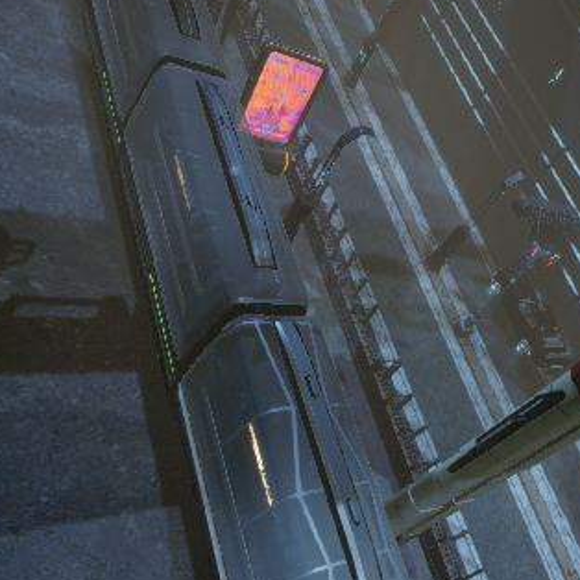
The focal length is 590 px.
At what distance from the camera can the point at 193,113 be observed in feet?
63.5

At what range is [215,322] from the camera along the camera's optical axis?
14.0 meters

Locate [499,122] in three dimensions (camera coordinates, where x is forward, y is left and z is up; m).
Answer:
(29.18, -10.41, 8.05)

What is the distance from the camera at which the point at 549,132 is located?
26.4 metres

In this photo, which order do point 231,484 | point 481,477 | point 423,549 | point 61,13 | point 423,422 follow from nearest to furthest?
point 481,477, point 231,484, point 423,549, point 423,422, point 61,13

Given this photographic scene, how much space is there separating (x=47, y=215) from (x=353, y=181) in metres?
12.6

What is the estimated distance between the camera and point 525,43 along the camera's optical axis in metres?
28.4

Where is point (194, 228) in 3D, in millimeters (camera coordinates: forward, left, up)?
(16281, 2256, 1426)

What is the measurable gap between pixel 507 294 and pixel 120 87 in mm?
16394

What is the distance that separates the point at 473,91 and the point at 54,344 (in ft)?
77.5

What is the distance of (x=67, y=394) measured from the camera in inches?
673

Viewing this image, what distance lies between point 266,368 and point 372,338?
7766 millimetres

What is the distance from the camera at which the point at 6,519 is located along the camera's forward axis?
47.6ft

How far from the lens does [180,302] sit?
16.0 meters

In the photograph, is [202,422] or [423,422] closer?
[202,422]

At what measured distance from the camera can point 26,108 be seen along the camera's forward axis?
23.4 m

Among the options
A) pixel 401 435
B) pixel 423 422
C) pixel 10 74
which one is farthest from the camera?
pixel 10 74

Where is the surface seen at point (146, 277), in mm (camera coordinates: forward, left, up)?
(17901, 3822, 162)

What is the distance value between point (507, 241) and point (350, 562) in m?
21.8

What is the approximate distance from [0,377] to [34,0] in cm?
1709

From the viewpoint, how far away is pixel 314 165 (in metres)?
25.3

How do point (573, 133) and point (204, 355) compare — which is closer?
point (204, 355)

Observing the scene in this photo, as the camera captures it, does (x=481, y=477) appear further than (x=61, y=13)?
No
